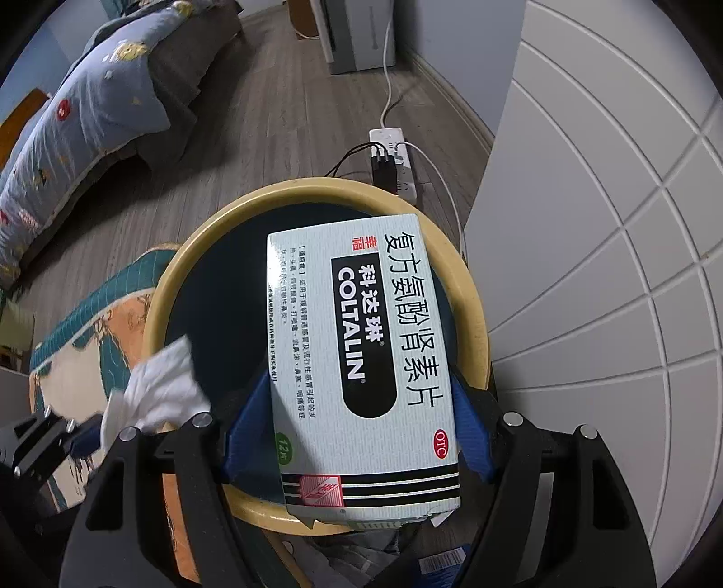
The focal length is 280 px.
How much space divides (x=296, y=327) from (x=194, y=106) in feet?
4.206

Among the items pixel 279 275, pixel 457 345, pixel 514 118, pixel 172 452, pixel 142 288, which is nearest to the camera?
pixel 172 452

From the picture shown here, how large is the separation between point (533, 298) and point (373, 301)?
0.219m

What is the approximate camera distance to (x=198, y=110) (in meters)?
0.796

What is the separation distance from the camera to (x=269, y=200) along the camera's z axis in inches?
8.23

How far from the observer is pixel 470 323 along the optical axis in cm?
15.5

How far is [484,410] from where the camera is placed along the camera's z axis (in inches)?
3.13

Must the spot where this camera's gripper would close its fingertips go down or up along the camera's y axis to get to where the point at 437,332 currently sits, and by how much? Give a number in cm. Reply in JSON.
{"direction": "up", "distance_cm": 2.3}

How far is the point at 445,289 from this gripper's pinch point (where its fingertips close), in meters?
0.082

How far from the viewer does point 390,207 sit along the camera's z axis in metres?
0.188

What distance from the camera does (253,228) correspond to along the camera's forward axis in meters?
0.224

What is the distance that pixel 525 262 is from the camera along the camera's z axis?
0.814 ft

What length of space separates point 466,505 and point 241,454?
422mm

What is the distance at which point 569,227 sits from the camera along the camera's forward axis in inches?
6.47

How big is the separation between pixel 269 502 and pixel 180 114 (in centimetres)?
93.7

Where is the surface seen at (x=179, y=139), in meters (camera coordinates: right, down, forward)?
(-0.561, -0.492, 0.635)

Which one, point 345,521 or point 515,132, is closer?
point 345,521

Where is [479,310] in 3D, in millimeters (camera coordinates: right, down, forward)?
(73, 8, 156)

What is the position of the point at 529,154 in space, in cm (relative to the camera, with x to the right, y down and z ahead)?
(15.3, -12.6, 18.9)

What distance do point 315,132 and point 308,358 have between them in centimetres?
68.4

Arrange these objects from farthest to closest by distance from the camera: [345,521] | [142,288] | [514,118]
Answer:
[142,288], [514,118], [345,521]

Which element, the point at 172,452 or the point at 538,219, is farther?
the point at 538,219

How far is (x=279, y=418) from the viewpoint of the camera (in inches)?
3.82

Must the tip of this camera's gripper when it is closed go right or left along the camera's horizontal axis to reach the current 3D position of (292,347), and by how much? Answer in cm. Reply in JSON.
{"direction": "left", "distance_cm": 2.7}

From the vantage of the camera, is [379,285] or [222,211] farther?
[222,211]

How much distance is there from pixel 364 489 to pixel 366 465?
1.0cm

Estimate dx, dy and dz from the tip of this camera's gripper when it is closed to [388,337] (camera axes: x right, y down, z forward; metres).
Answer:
(0.010, -0.021, -0.028)
